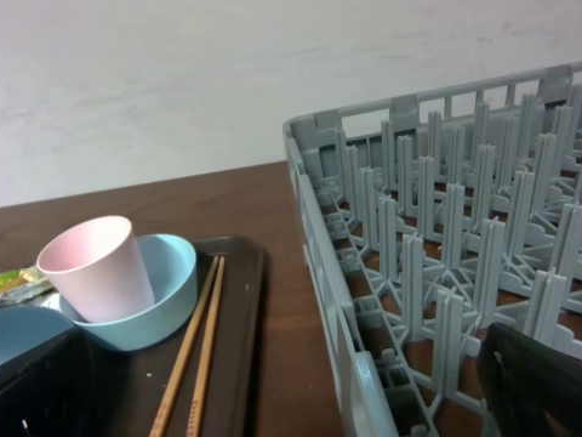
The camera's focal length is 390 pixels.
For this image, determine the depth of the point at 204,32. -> About 51.6 cm.
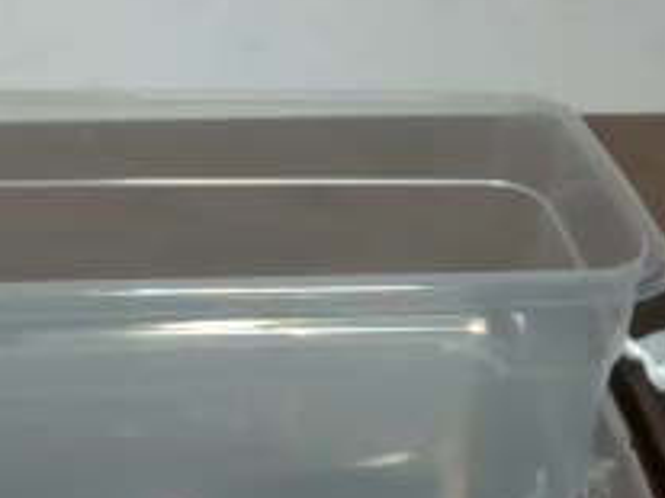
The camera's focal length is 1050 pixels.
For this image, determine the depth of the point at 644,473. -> About 34.7 cm.
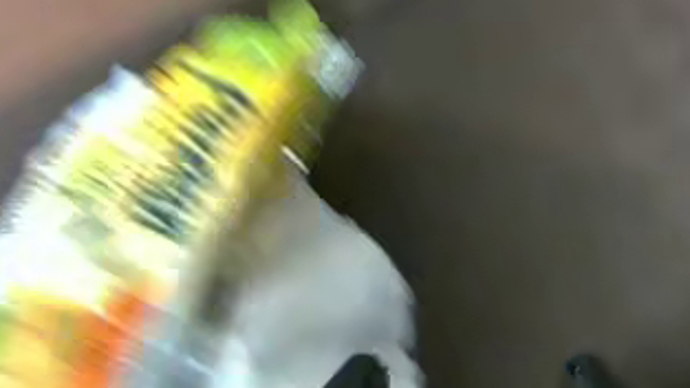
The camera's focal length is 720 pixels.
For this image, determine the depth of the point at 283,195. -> About 17.0 cm.
